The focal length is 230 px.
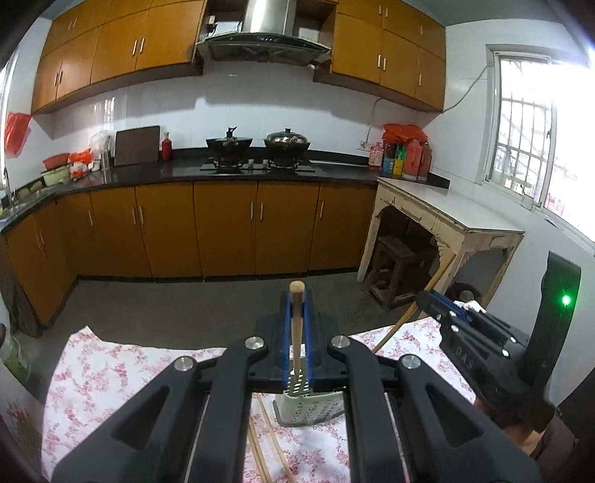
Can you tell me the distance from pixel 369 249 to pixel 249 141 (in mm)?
1131

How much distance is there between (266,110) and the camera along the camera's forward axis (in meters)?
1.584

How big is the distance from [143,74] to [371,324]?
2.316m

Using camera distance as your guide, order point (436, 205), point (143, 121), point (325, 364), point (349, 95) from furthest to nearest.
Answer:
point (349, 95)
point (143, 121)
point (436, 205)
point (325, 364)

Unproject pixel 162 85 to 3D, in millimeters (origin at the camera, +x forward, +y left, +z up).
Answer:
(1254, 1066, 1245)

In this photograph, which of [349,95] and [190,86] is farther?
[349,95]

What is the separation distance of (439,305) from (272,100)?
1.848 metres

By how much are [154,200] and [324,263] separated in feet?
4.178

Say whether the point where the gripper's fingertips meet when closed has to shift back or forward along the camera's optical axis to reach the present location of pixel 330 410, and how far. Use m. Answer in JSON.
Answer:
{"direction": "forward", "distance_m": 0.145}

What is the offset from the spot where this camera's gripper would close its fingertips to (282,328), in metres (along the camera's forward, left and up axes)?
(-0.040, 0.006, -0.001)

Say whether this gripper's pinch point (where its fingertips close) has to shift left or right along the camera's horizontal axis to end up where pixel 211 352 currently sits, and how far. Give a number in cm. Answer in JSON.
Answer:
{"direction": "left", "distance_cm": 17.6}

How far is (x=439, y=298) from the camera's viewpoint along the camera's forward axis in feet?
0.598

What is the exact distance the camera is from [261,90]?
58.99 inches

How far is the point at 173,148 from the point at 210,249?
90.4 centimetres

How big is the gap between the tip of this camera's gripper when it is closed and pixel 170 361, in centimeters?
40.1

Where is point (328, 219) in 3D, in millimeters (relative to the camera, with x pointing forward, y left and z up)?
(1531, -217, 154)

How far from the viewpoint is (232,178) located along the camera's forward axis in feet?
4.068

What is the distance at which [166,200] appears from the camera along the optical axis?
3.896 feet

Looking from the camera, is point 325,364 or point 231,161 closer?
point 325,364

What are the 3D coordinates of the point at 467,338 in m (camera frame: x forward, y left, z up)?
(0.117, -0.121, -0.068)

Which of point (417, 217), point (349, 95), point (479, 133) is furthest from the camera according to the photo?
point (349, 95)

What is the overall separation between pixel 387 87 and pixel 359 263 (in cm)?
143.6

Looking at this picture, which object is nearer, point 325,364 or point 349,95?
point 325,364

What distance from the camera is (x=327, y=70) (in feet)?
4.196

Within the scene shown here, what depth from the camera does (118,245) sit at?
121.3 centimetres

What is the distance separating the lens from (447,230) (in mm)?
868

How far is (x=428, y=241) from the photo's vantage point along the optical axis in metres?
1.462
